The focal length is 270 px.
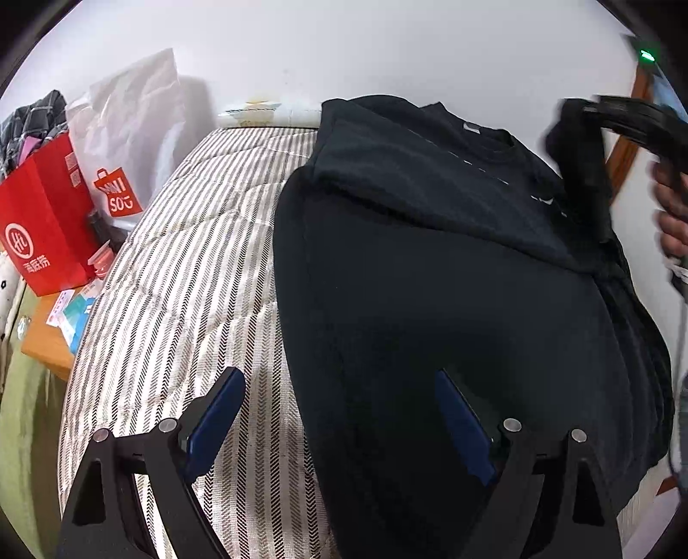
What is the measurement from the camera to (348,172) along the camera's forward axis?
0.663ft

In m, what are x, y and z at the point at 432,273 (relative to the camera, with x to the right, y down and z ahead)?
(0.064, -0.017, 0.175)

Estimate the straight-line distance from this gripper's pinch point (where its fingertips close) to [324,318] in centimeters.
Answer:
2.7

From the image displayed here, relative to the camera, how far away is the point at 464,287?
0.173m

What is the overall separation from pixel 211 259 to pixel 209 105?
1.223ft

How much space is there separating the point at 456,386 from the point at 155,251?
0.689ft

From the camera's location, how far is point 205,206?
0.202 metres

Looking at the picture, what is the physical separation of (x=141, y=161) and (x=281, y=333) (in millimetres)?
378

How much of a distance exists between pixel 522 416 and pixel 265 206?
24.4 centimetres

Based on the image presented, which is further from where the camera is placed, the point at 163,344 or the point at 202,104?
the point at 202,104

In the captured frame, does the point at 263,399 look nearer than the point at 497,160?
Yes

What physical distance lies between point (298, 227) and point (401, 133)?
0.251m

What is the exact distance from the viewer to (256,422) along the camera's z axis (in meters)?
0.107

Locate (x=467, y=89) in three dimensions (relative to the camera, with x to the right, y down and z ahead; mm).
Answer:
(229, -373, 319)

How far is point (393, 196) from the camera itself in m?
0.205

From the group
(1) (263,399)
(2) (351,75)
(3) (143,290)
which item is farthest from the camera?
(2) (351,75)

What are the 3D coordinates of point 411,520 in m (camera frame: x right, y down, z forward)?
(0.032, 0.098, 0.083)

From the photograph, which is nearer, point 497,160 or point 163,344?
point 163,344

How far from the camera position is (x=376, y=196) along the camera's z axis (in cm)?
20.4

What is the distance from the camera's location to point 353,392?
0.390ft

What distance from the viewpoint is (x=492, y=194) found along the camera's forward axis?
281 millimetres

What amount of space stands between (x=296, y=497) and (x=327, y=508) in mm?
14

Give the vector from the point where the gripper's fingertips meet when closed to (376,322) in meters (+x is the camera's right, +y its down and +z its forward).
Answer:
(0.020, -0.021, 0.014)

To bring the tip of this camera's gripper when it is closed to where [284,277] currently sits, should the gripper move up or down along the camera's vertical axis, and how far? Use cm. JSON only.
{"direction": "up", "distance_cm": 4.6}

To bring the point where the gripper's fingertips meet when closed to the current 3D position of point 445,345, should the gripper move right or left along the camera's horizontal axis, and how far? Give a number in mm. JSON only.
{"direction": "right", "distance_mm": 61}

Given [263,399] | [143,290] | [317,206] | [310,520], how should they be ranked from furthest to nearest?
[317,206] > [143,290] > [263,399] > [310,520]

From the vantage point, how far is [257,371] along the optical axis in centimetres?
12.3
